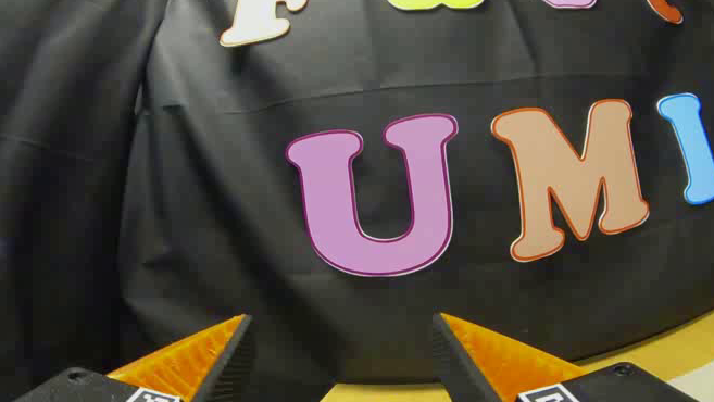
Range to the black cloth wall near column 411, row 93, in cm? 66.2 centimeters
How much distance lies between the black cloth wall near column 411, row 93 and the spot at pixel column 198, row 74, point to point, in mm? 504 millimeters
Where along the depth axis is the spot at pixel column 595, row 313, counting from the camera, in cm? 56.7 centimeters
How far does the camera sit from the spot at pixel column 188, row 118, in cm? 70.1 centimeters
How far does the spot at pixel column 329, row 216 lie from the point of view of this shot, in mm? 660 millimeters
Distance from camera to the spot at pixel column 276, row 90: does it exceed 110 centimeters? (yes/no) no
